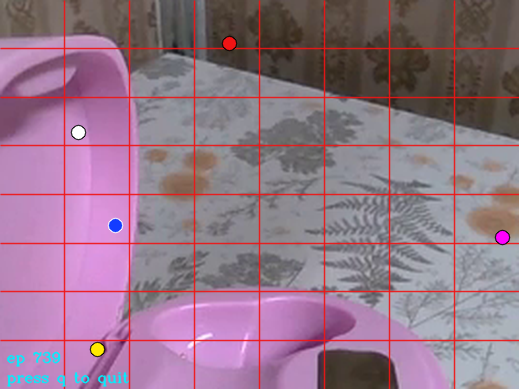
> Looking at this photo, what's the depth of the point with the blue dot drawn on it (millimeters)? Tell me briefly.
I'd estimate 102mm.
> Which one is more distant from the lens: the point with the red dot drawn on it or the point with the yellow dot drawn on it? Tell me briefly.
The point with the red dot drawn on it sits farther back.
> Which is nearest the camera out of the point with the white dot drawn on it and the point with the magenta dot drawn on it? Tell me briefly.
The point with the white dot drawn on it is closer to the camera.
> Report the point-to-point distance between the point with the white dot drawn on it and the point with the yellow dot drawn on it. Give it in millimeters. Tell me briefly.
Somewhere around 27mm.
